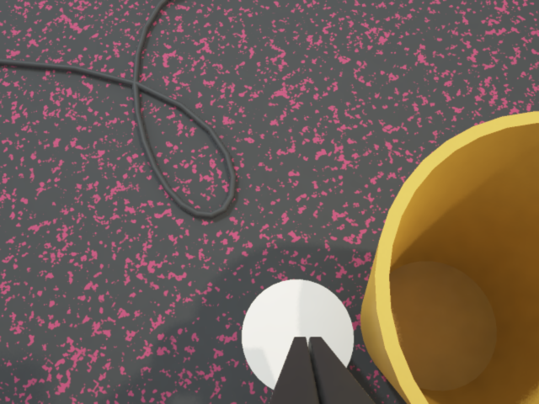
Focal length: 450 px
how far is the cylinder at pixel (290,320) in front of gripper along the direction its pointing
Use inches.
It's 0.9 in.
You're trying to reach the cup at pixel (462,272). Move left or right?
That's right.
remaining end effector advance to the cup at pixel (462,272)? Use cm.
Approx. 9.7 cm.
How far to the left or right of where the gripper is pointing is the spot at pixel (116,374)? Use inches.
2.9 in to the left to line up with the spot at pixel (116,374).
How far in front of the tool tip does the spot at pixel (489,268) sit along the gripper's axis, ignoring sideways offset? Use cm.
Still 8.3 cm.
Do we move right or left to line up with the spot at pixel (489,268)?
Going by the photo, right.
